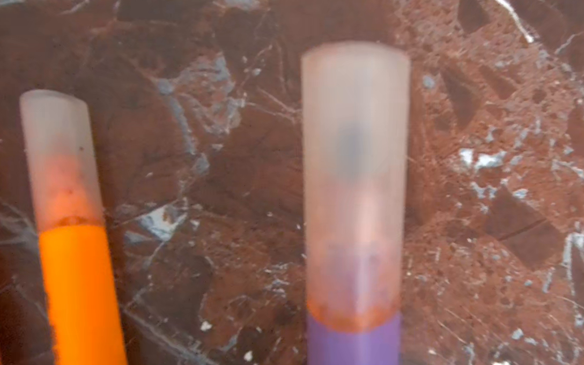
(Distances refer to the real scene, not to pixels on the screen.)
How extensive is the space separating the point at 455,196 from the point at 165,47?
0.11 metres

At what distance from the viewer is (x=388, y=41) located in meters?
0.14

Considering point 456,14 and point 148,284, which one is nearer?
point 148,284

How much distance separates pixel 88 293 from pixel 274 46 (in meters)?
0.09

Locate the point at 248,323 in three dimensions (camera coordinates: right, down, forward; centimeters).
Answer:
(-1.3, 4.2, 11.4)

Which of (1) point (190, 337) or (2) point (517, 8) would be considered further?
(2) point (517, 8)

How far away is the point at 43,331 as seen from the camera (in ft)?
0.37

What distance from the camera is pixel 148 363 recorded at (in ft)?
0.36

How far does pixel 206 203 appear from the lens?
0.399 ft

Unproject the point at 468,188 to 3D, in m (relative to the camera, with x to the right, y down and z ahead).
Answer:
(0.067, 0.002, 0.127)

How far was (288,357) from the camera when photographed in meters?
0.11

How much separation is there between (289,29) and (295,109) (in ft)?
0.09

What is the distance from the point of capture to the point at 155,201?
0.12 metres

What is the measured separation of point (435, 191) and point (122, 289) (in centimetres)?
10.6

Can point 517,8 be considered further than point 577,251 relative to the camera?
Yes

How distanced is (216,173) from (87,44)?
0.181 ft

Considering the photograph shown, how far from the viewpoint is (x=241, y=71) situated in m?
0.13

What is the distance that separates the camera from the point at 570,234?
12.5 cm

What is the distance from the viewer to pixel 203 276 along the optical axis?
117 millimetres

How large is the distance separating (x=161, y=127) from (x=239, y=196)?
0.03m

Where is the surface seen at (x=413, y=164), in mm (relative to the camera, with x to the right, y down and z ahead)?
(45, -6, 128)
